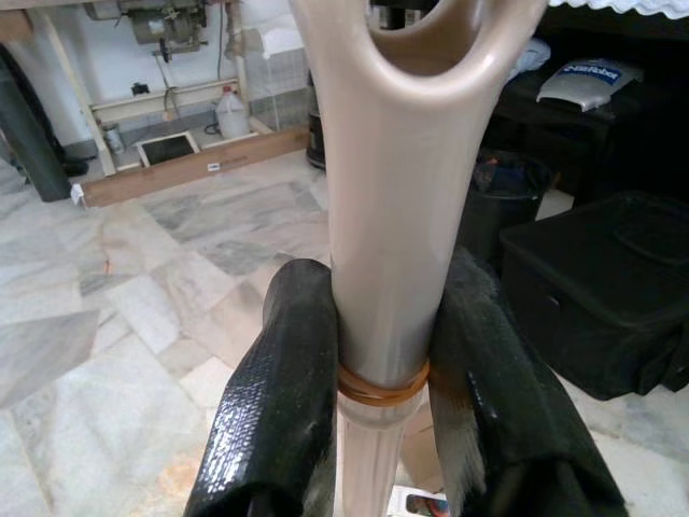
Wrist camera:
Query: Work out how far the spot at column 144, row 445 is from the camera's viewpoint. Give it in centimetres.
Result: 88.9
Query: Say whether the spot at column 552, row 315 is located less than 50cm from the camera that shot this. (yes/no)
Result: no
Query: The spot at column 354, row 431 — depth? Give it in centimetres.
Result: 10.7
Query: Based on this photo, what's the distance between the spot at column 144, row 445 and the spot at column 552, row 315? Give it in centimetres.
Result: 88.6
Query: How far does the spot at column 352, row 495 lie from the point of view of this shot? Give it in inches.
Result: 5.5
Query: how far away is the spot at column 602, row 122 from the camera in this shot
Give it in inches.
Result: 40.5
